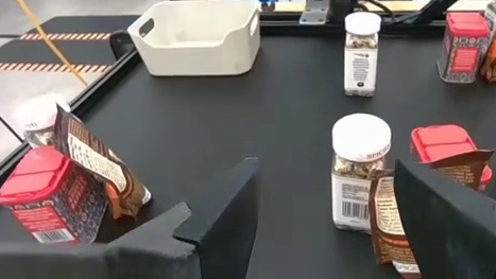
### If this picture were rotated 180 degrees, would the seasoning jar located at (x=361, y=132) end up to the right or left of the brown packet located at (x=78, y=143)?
left

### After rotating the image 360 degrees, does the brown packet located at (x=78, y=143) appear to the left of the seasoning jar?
yes

